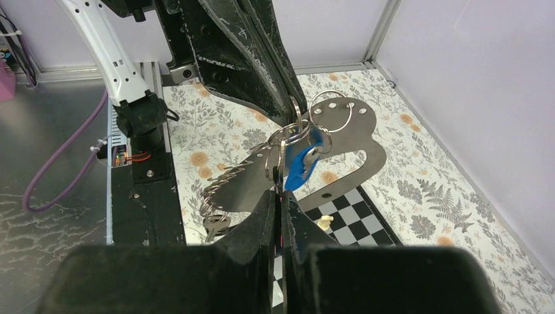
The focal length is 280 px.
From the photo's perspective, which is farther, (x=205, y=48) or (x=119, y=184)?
(x=119, y=184)

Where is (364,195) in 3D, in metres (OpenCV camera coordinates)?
(0.187, 0.079, 0.626)

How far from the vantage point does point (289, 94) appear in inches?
6.12

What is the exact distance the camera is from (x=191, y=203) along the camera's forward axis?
0.57m

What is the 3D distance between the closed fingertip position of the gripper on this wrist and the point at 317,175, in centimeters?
52.0

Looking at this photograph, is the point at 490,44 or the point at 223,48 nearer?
the point at 223,48

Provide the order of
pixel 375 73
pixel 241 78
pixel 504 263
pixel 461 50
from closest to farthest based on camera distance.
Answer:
pixel 241 78 < pixel 504 263 < pixel 461 50 < pixel 375 73

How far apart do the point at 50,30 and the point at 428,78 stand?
39.20 inches

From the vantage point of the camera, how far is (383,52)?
0.98 meters

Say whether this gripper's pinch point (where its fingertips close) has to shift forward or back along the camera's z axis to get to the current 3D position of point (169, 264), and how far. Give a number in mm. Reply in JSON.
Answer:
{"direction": "back", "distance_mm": 117}

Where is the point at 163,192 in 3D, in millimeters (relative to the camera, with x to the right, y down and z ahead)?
(-237, 66, 572)

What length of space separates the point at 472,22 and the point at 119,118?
820mm

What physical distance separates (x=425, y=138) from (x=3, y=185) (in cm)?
98.1

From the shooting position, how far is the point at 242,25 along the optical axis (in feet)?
0.50

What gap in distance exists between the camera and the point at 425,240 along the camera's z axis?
0.61 meters

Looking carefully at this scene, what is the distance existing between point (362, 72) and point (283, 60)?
872 mm

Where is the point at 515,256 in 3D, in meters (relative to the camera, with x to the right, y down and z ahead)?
(0.520, 0.213, 0.619)

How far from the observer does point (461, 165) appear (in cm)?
76.1

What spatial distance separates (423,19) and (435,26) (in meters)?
0.05

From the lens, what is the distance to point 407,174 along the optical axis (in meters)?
0.71

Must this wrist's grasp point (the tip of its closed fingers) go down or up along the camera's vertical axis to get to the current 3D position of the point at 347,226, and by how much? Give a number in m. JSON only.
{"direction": "down", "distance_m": 0.116}

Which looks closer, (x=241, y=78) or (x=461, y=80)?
(x=241, y=78)

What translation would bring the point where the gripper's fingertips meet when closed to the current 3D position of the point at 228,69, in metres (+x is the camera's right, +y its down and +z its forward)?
(-0.033, -0.078, 0.036)

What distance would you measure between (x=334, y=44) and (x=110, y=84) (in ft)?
2.38

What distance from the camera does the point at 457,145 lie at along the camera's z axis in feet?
2.55

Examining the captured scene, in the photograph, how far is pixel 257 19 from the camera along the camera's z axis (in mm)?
154

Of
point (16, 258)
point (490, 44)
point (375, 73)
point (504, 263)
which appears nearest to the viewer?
point (16, 258)
